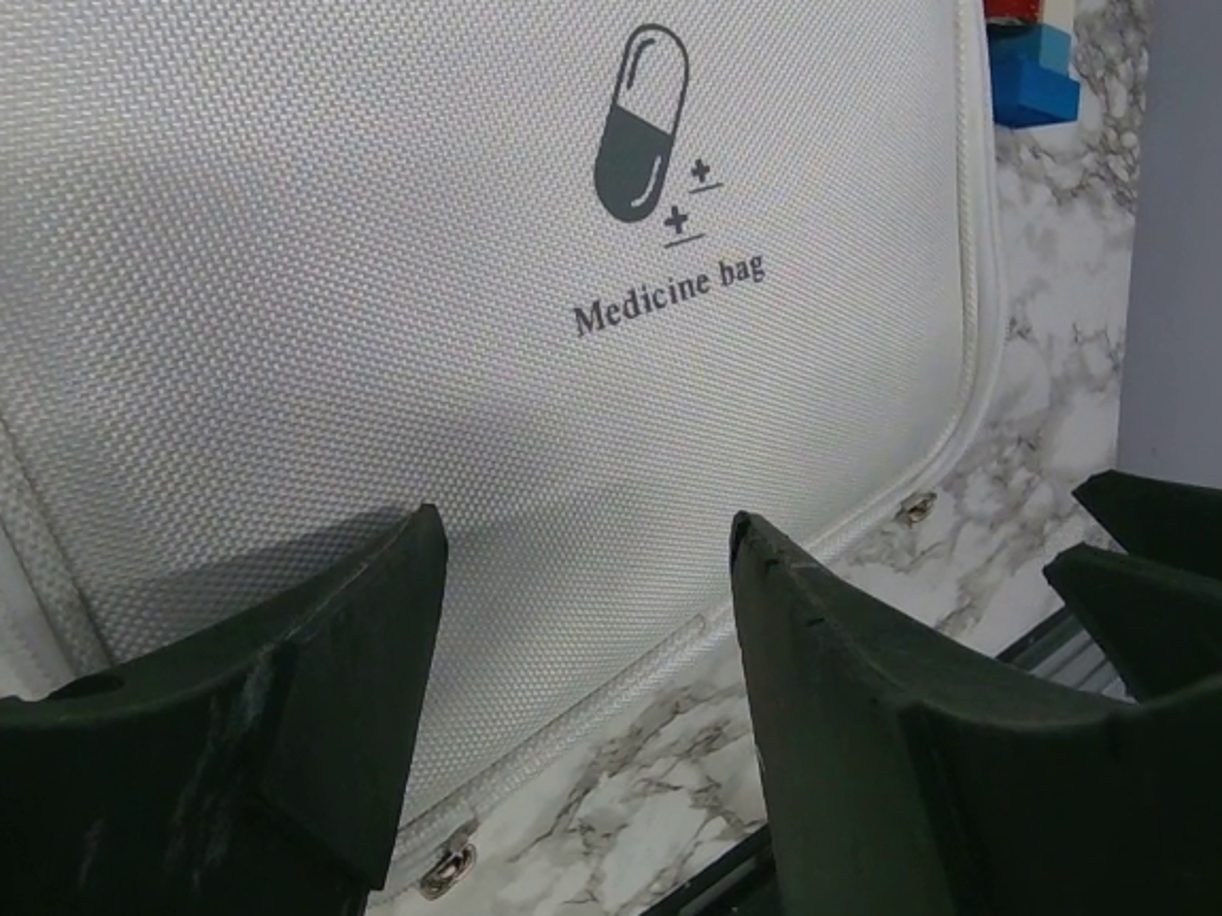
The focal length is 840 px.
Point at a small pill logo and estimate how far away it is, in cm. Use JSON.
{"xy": [647, 100], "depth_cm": 16.5}
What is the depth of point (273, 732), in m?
0.078
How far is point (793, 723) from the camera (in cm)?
9.3
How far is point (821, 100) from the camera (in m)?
0.197
